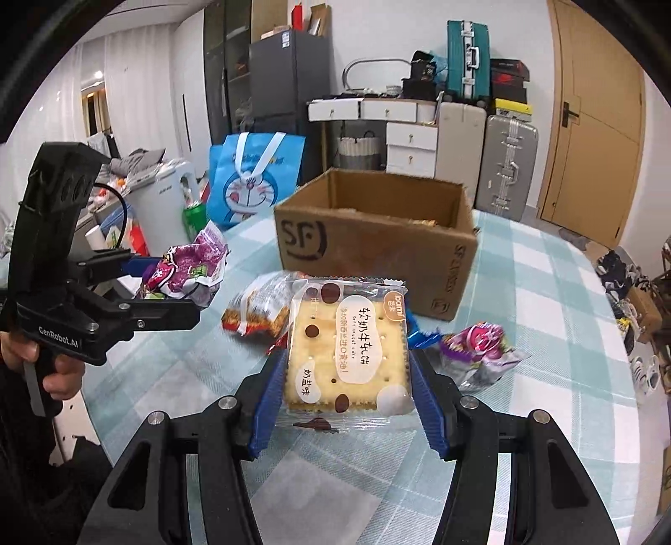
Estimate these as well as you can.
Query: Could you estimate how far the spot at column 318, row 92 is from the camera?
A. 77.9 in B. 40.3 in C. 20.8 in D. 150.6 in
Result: A.
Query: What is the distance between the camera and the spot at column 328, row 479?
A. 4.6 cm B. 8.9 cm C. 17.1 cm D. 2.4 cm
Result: C.
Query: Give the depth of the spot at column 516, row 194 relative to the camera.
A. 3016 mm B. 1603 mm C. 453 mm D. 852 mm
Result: B.
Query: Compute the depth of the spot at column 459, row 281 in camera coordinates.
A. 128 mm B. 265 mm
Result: B.
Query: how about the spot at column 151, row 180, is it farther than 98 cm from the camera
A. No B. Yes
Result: A.
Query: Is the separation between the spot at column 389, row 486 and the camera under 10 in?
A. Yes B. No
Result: A.
